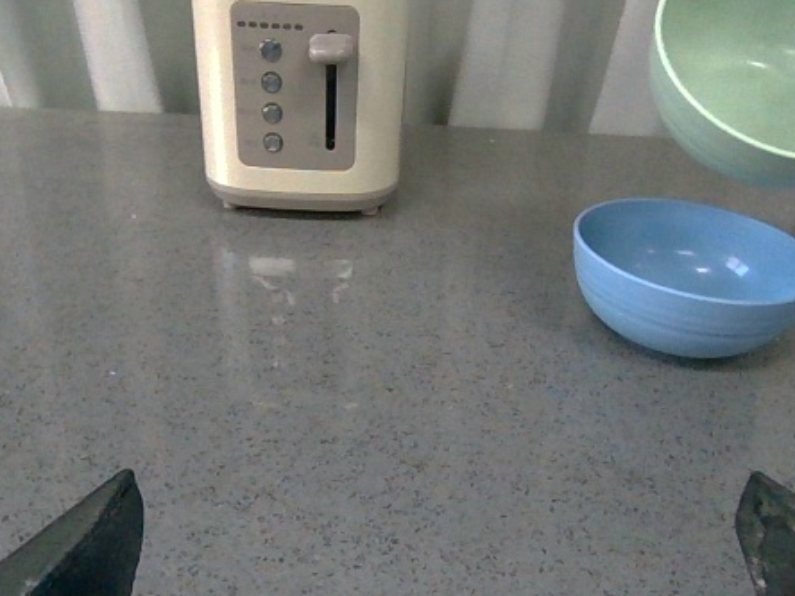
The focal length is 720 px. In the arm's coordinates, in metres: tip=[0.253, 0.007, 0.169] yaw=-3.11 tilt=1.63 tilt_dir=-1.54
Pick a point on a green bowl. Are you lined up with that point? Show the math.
Green bowl: at (767, 95)
Going straight down, the gripper lands: below the picture
Offset right in the picture ≈ 0.220 m
Offset up in the picture ≈ 0.341 m
Picture right, in the arm's axes = (cos(yaw), sin(yaw)) = (cos(-3.11), sin(-3.11)) = (-1.000, -0.032)
Picture up, in the arm's axes = (-sin(yaw), cos(yaw)) = (0.032, -1.000)
Move = offset right · picture right + offset up · picture up = 0.220 · (-1.000, -0.032) + 0.341 · (0.032, -1.000) = (-0.209, -0.348) m
New position = tip + move = (0.253, 0.007) + (-0.209, -0.348) = (0.044, -0.341) m
Distance to move = √((-0.209)² + (-0.348)²) = 0.406 m
Lined up (within 0.02 m)? 0.406 ≥ 0.02, so no
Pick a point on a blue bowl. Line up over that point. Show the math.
Blue bowl: at (711, 263)
Going straight down, the gripper lands: below the picture
Offset right in the picture ≈ 0.214 m
Offset up in the picture ≈ 0.343 m
Picture right, in the arm's axes = (cos(yaw), sin(yaw)) = (cos(-3.11), sin(-3.11)) = (-1.000, -0.032)
Picture up, in the arm's axes = (-sin(yaw), cos(yaw)) = (0.032, -1.000)
Move = offset right · picture right + offset up · picture up = 0.214 · (-1.000, -0.032) + 0.343 · (0.032, -1.000) = (-0.203, -0.350) m
New position = tip + move = (0.253, 0.007) + (-0.203, -0.350) = (0.050, -0.343) m
Distance to move = √((-0.203)² + (-0.350)²) = 0.405 m
Lined up to begin with (within 0.02 m)? 0.405 ≥ 0.02, so no
